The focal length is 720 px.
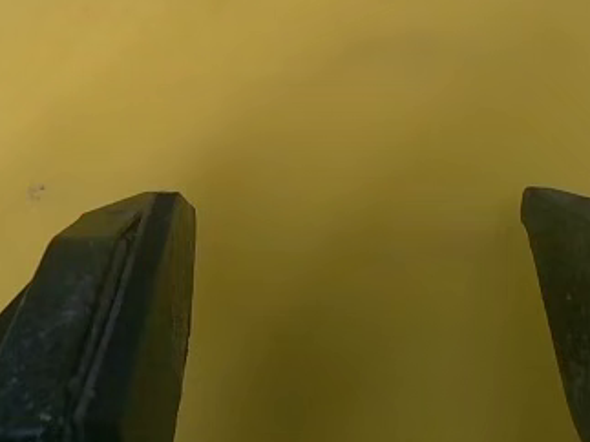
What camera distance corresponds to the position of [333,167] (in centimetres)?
11.3

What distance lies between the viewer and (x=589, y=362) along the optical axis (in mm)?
82

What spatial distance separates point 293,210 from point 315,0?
1.53 inches

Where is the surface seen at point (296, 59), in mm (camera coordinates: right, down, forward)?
(0, -28, 120)

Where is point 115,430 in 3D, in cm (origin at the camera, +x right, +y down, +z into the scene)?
(-1.5, 1.7, 6.0)

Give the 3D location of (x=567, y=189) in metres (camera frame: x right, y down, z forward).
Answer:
(0.039, -0.005, 0.104)

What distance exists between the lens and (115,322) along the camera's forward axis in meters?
0.066

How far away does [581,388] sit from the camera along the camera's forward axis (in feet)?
0.279

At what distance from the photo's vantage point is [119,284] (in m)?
0.070

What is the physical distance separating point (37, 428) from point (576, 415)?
0.061 m

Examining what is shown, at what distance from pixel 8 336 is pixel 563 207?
6.3cm

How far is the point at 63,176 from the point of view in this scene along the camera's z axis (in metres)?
0.122

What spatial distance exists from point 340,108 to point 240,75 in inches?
0.74

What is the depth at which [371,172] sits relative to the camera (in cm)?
11.1

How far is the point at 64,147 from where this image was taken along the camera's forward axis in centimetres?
12.4

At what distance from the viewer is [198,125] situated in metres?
0.120
